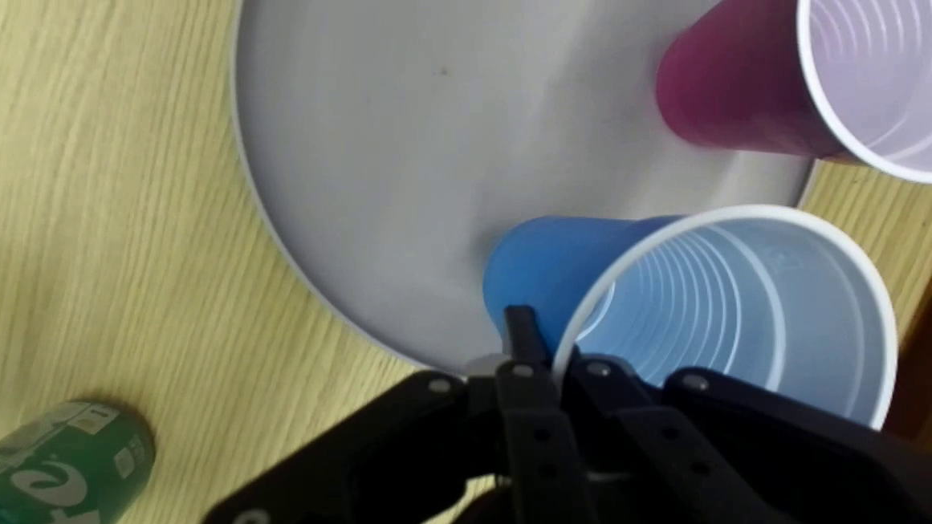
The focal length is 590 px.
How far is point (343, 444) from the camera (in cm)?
10.3
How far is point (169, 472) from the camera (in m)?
0.28
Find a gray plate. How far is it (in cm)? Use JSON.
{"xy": [448, 119], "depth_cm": 27.0}
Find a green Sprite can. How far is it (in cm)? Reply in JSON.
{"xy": [10, 520], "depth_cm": 18.4}
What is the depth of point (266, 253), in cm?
27.3
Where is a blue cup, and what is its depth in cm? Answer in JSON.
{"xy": [737, 290], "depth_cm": 18.0}
